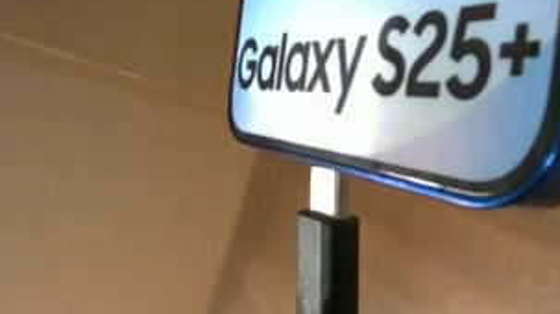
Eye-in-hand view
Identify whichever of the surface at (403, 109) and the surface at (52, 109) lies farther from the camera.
the surface at (52, 109)

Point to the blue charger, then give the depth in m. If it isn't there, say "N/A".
N/A

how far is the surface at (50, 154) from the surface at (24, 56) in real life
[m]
0.124 m

